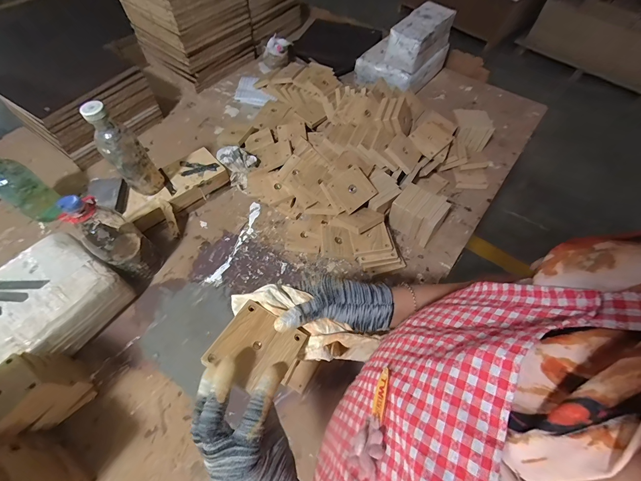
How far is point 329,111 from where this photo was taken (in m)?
0.866

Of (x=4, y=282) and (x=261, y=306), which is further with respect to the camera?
(x=4, y=282)

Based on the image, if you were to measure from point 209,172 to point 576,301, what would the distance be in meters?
0.743

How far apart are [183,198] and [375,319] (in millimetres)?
576

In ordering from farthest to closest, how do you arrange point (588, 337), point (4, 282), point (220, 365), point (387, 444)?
point (4, 282) > point (220, 365) > point (387, 444) > point (588, 337)

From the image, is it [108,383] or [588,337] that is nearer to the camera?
[588,337]

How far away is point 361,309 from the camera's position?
33.5 cm

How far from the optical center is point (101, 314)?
0.569 m

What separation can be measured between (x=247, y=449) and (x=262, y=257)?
18.39 inches

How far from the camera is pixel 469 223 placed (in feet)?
2.382

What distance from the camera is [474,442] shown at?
0.148 meters

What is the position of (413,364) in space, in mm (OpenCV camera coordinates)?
(64, 85, 198)

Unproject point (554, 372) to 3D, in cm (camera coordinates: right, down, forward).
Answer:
(12.9, 7.3, 15.9)

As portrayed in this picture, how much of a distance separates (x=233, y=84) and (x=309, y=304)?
100.9 centimetres

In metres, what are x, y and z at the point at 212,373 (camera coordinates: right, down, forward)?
(-0.102, 0.126, 0.273)

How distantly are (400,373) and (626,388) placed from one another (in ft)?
0.369

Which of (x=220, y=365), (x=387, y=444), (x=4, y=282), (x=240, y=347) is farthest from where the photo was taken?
(x=4, y=282)

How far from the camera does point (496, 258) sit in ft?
5.421

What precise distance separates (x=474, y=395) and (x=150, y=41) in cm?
129.0

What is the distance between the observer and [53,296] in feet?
1.730

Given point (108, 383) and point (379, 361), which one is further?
point (108, 383)

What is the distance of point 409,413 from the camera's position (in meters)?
0.174

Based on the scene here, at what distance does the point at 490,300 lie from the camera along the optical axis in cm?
22.5
